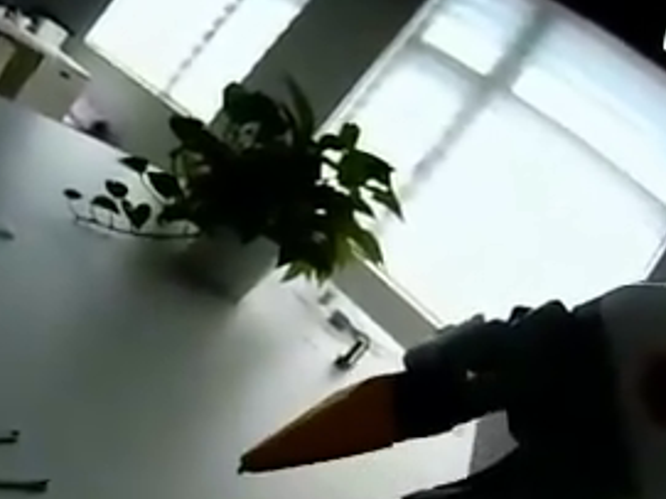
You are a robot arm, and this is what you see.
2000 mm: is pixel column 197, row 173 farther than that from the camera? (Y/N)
N.
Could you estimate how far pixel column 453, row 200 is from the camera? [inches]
Close to 99.5 in.
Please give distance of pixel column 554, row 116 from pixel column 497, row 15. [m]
The distance is about 0.687 m.
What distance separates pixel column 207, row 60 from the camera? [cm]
Looks like 328.3 cm.
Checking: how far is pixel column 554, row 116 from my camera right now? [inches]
96.5 in.
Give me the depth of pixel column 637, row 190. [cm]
It's about 224.5 cm away.
